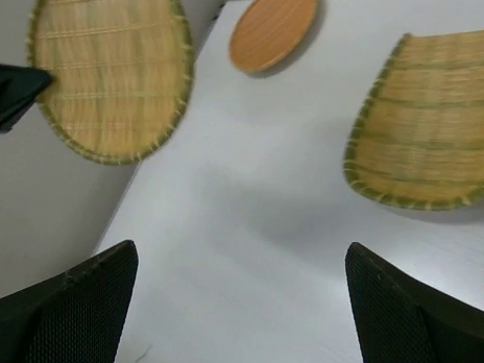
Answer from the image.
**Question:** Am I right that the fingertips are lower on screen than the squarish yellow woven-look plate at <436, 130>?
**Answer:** yes

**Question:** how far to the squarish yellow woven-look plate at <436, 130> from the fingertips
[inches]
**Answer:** 14 inches

